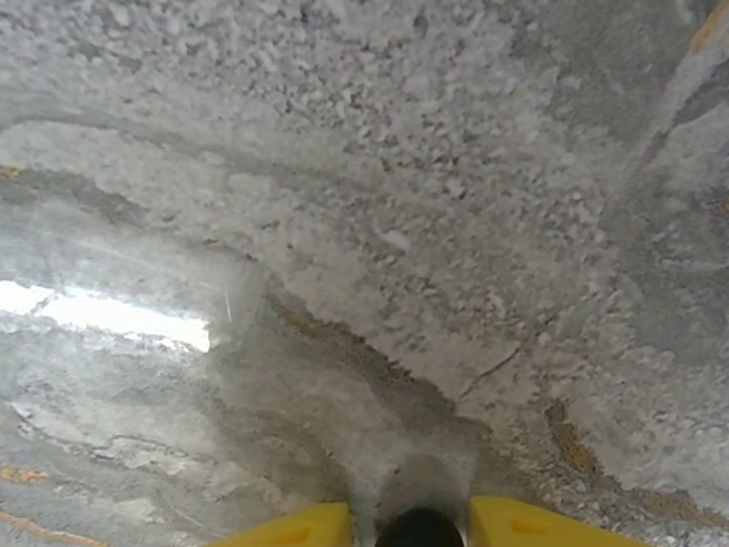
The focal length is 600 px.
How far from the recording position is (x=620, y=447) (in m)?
0.08

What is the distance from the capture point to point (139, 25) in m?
0.07

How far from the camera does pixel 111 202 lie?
2.88 inches

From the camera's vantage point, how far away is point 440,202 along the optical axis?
0.233 feet

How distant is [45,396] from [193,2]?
2.20 inches

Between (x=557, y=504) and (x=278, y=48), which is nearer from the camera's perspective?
(x=278, y=48)

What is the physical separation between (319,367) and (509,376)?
26mm

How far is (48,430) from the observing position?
87 millimetres

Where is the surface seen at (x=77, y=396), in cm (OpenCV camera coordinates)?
(-3.9, 1.7, 8.4)

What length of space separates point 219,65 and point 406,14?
0.02m

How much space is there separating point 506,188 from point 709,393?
42 mm

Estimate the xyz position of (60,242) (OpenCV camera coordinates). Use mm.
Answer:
(-37, -4, 75)

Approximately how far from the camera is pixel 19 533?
0.312 ft

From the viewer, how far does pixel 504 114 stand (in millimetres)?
67

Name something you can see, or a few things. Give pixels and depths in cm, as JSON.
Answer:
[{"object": "marble table", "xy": [94, 318], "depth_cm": 7.9}]

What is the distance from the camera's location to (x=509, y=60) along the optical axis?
65 millimetres

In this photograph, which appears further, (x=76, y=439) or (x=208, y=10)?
(x=76, y=439)
